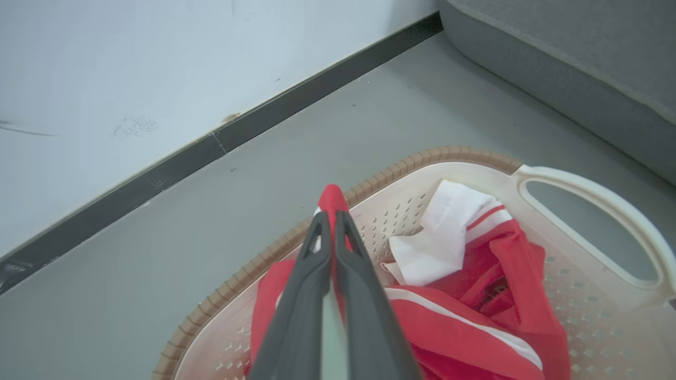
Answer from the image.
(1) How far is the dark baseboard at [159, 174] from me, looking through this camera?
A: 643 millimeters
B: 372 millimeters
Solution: B: 372 millimeters
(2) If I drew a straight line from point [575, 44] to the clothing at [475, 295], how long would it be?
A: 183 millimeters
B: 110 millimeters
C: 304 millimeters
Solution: C: 304 millimeters
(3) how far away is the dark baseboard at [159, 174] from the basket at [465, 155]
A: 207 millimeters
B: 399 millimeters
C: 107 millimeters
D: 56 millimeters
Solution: B: 399 millimeters
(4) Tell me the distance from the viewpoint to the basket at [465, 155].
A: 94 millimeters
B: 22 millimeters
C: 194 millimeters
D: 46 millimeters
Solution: C: 194 millimeters
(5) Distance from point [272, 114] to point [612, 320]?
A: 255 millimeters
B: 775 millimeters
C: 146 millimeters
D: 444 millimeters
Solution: D: 444 millimeters
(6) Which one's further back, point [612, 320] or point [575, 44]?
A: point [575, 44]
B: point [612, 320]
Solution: A: point [575, 44]
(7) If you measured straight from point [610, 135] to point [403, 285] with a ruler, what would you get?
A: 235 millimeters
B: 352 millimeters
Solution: B: 352 millimeters
